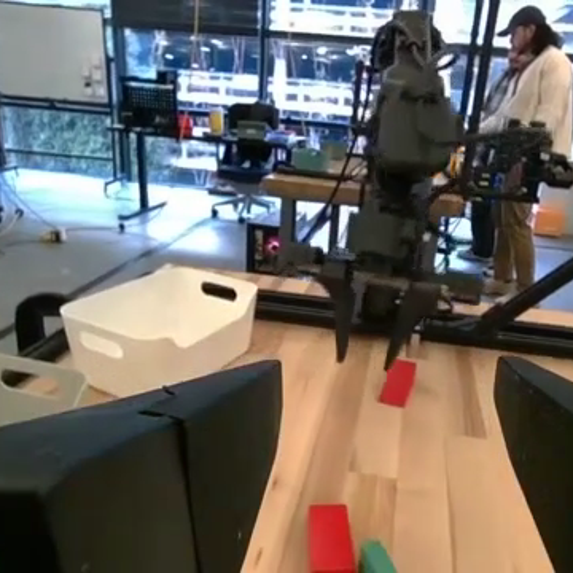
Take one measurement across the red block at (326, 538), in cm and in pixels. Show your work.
True size ≈ 3.0 cm
Edges: (309, 538), (350, 538)
Apparent size = 350 - 309 = 41 px
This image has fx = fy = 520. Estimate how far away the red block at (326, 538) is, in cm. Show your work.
Distance = focal length · true size / apparent size = 520 · 3.0 / 41 = 38.0 cm
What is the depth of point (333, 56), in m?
4.116
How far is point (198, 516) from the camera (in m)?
0.064
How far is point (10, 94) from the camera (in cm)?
431.3
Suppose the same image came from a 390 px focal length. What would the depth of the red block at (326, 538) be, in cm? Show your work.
Distance = focal length · true size / apparent size = 390 · 3.0 / 41 = 28.5 cm
